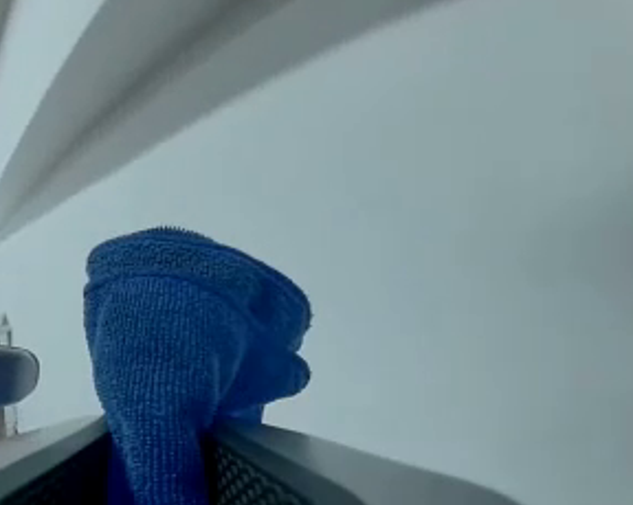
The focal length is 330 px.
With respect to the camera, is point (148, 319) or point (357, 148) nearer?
point (148, 319)

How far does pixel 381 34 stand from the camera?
33.1 centimetres

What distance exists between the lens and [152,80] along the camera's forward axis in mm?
539

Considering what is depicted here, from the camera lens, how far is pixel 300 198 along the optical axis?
1.286 ft

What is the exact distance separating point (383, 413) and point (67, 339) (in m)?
0.983

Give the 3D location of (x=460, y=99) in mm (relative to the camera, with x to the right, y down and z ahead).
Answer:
(135, -132, 302)

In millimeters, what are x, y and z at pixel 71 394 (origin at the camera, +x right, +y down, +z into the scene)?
(-755, 483, 820)

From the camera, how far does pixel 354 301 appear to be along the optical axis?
36.1 cm

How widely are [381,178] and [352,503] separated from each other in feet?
1.023

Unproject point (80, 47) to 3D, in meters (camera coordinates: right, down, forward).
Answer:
(-0.353, -0.356, 0.401)

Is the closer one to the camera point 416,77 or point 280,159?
point 416,77

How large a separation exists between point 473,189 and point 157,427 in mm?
304

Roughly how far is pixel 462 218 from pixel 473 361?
0.400 feet

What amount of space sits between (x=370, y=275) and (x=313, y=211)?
93 mm

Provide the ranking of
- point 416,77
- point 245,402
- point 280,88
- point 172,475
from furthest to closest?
1. point 280,88
2. point 416,77
3. point 245,402
4. point 172,475

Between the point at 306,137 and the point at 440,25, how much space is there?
17.9 centimetres

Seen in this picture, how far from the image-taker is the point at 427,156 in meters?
0.321

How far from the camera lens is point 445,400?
314mm

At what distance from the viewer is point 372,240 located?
0.351m

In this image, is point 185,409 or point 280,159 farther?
point 280,159

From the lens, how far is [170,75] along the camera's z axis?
511mm

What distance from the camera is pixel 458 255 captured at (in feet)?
1.021

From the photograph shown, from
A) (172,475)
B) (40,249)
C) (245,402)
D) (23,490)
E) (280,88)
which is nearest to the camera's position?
(23,490)
